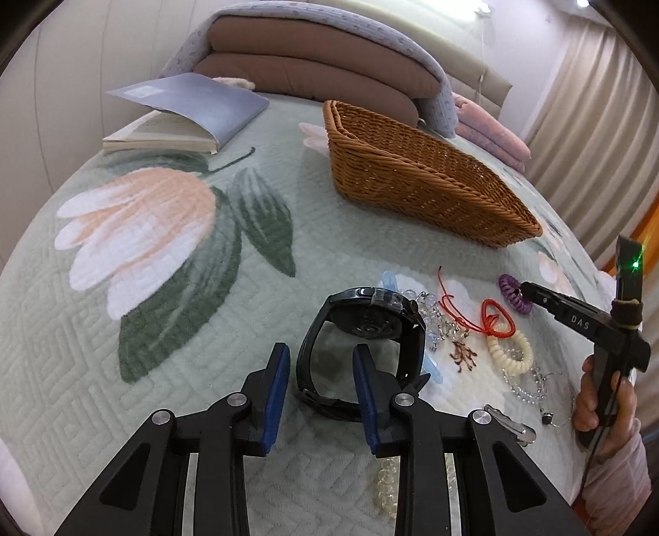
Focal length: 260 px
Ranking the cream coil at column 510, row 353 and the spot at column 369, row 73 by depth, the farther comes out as the spot at column 369, row 73.
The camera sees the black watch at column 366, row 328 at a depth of 5 in.
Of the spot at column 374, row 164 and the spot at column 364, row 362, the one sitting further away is the spot at column 374, row 164.
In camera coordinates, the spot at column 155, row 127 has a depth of 10 in.
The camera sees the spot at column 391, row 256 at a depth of 8 in.
